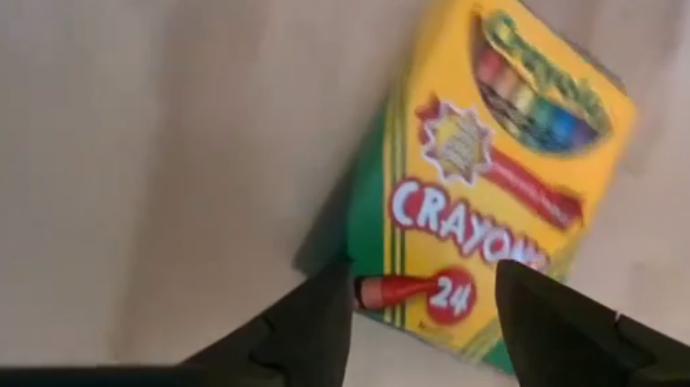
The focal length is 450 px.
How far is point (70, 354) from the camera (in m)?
0.112
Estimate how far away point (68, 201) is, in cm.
11.0
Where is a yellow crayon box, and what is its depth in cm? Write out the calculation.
Pixel: (493, 187)
Opposite edges: (398, 328), (552, 32)
Size in the image = √((552 − 398)² + (328 − 32)²) = 334 px
Real size ≈ 9.6 cm
Depth = focal length × real size ÷ size in the image = 450 × 9.6 ÷ 334 = 12.9 cm
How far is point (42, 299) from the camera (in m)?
0.109
